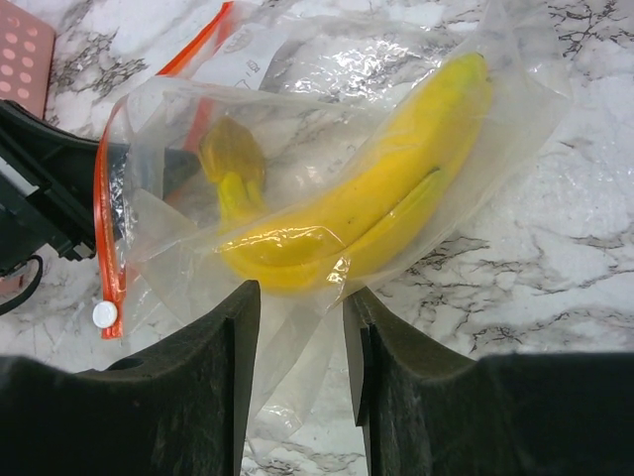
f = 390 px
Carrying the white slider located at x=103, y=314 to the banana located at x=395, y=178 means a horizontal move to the right in the frame.
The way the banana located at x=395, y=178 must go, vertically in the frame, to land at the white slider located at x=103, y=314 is down.
